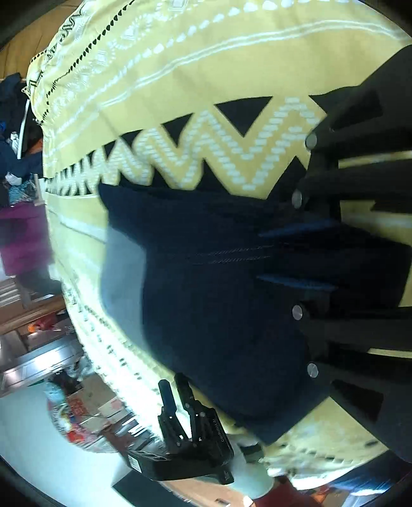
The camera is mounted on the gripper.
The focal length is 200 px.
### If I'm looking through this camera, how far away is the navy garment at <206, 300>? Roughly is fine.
15 cm

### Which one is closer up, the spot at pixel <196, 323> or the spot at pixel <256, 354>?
The spot at pixel <256, 354>

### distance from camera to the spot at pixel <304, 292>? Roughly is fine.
7 cm

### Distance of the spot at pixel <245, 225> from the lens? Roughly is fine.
12 cm

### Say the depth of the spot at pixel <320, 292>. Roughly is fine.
7 cm

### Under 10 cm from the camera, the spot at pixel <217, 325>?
No

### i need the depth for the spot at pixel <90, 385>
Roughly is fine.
126 cm

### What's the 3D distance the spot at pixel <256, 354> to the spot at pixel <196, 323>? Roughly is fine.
6 cm

